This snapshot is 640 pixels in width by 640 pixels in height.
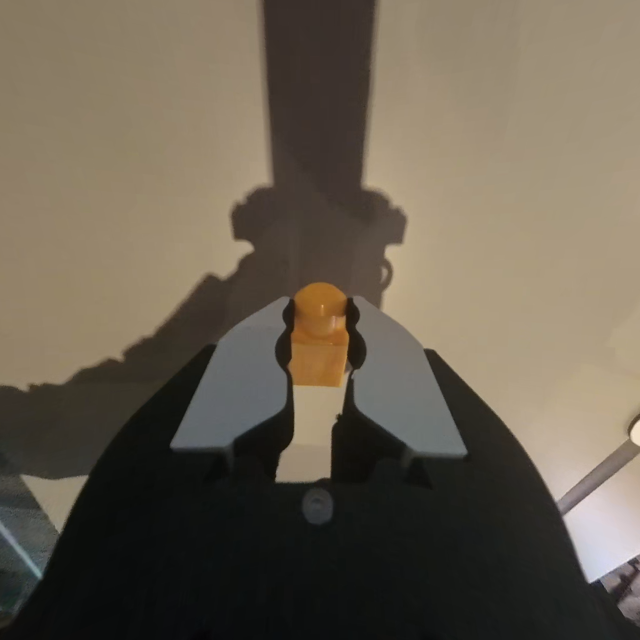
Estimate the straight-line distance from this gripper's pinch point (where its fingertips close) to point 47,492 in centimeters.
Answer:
39.3

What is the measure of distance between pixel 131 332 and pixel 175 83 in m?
0.153

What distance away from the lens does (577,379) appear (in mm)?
211

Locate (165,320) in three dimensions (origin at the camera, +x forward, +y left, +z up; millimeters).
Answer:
(189, 108, 0)

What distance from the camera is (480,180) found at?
0.144m

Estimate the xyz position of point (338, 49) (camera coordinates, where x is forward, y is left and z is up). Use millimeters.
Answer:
(120, -8, 121)

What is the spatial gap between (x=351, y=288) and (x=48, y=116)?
179 mm

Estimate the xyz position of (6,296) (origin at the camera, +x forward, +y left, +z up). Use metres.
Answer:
(0.180, 0.210, 0.016)

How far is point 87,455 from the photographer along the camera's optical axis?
264 mm

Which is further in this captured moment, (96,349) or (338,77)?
(96,349)

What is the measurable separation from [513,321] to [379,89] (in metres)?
0.164

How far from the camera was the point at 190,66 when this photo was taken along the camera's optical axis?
12.3cm

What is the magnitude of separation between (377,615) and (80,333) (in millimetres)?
242

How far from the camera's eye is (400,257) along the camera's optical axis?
0.166 metres

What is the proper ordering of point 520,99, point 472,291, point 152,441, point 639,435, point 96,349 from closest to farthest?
point 152,441, point 520,99, point 472,291, point 96,349, point 639,435

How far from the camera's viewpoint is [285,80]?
0.125 meters

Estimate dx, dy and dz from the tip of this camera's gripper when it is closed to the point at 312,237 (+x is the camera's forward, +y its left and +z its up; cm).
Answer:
(1.6, 0.4, 4.0)

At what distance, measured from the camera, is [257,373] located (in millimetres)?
83

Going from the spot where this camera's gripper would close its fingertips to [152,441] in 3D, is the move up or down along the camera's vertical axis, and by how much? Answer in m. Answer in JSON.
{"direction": "down", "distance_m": 0.038}

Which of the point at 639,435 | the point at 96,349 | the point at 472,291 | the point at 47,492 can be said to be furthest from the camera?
the point at 47,492

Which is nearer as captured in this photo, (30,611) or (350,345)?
(30,611)

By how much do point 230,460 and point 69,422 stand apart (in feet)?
0.907

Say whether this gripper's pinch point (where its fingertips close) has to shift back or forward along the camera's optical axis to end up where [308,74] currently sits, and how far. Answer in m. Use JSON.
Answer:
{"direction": "back", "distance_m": 0.020}

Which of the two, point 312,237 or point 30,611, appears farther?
point 312,237

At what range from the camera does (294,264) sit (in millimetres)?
168

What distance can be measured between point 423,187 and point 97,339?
241 millimetres

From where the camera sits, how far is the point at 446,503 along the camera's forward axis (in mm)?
50
